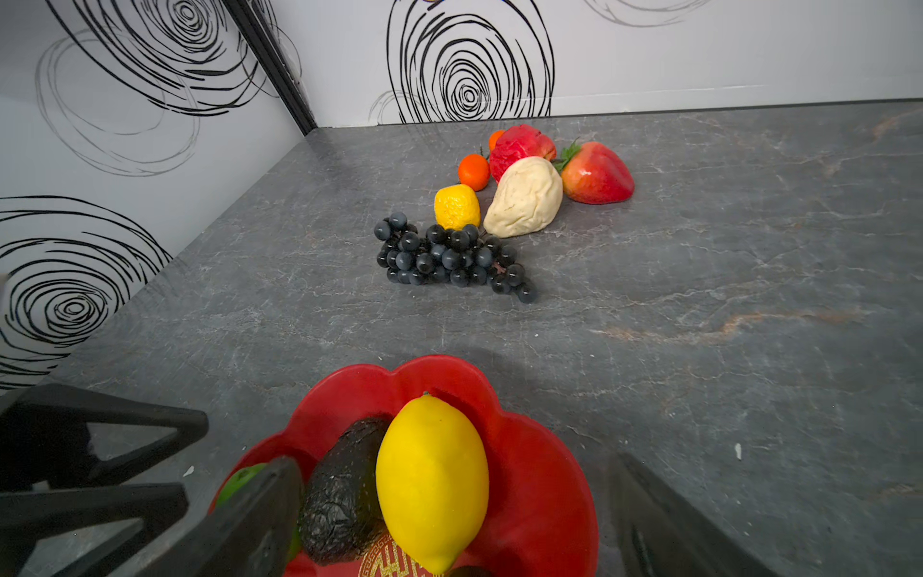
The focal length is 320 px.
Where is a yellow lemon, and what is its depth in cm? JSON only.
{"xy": [430, 471], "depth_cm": 18.0}
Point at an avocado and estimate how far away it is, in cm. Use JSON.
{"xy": [341, 521], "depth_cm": 18.9}
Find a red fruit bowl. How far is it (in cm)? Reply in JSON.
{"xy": [536, 537], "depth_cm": 18.6}
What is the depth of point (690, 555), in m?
0.065
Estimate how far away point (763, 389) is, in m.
0.216
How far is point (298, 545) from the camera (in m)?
0.199
